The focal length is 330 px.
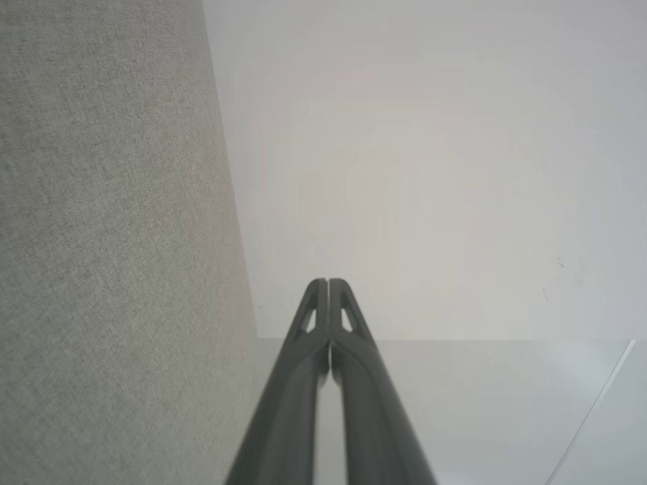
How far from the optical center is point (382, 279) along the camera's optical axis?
0.657m

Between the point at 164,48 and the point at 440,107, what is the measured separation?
395 millimetres

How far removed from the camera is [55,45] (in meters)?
0.155

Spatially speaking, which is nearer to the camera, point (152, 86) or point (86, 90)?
point (86, 90)

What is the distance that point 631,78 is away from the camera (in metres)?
0.439

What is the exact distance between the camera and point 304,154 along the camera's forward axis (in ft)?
1.847

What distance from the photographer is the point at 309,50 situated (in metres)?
0.490

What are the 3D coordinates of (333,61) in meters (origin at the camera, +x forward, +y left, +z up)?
(0.493, -0.016, 0.274)

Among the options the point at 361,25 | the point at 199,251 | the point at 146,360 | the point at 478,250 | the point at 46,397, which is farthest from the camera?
the point at 478,250

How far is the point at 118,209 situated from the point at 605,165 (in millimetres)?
647

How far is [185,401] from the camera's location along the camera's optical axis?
287 millimetres

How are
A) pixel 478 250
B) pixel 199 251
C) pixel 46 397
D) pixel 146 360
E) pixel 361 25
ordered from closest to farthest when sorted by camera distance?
pixel 46 397
pixel 146 360
pixel 199 251
pixel 361 25
pixel 478 250

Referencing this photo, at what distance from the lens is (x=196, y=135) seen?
0.309 meters

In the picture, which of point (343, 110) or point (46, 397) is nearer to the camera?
point (46, 397)

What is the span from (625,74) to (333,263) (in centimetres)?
54.6

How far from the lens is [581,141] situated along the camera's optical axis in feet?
1.602

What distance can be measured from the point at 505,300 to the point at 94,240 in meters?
0.671

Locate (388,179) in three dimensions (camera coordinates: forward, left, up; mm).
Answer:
(564, -111, 108)

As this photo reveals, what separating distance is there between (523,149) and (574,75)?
0.119 meters

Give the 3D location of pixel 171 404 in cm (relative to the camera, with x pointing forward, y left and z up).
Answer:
(26.4, 11.9, -12.7)

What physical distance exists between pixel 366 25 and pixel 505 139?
273mm

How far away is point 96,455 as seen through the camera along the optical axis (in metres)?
0.188

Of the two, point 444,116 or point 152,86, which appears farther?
point 444,116
